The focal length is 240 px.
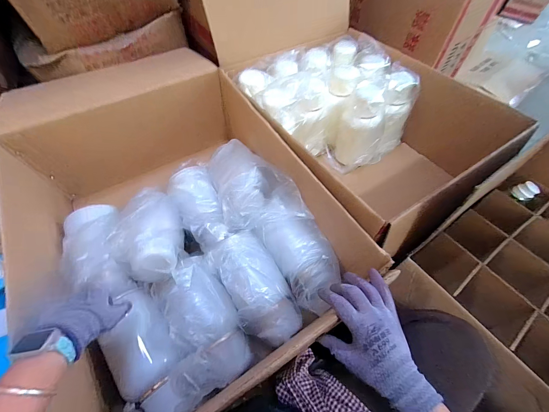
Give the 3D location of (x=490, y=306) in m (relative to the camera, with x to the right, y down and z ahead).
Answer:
(0.469, 0.218, 0.529)

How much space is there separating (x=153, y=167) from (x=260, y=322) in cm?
55.2

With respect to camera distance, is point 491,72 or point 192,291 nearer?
point 192,291

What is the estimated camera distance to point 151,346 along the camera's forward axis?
1.520ft

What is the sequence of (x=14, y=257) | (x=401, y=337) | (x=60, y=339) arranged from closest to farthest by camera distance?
(x=60, y=339) → (x=401, y=337) → (x=14, y=257)

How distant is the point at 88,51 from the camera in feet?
2.385

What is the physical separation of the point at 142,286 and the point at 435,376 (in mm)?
552

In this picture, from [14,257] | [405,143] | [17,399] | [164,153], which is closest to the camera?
[17,399]

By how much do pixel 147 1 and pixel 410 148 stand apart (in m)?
0.970

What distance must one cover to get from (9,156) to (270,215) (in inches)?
22.87

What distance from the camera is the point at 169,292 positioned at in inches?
19.27

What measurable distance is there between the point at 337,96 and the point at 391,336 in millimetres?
673

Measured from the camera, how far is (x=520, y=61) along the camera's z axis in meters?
1.745

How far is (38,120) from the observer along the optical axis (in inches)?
21.44

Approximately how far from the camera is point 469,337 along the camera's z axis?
365mm

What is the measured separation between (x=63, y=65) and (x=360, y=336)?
101.9 cm

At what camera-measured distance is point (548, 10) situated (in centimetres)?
169.3

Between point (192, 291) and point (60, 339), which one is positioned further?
point (192, 291)

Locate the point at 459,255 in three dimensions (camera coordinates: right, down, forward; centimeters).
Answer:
(41.8, 11.2, 55.1)

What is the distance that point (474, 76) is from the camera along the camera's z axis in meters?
1.490

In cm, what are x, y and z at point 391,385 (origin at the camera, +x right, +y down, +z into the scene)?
(14.5, 22.3, 30.3)

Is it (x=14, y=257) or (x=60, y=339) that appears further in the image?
(x=14, y=257)

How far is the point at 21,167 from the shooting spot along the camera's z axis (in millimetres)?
547
